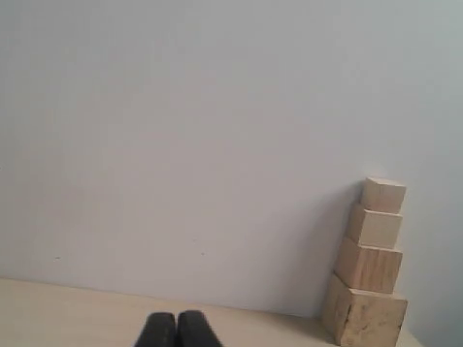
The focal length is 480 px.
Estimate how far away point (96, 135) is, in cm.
64.3
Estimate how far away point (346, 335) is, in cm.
65.4
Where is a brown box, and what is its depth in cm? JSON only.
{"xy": [362, 319], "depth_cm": 64.7}
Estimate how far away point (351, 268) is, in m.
0.653
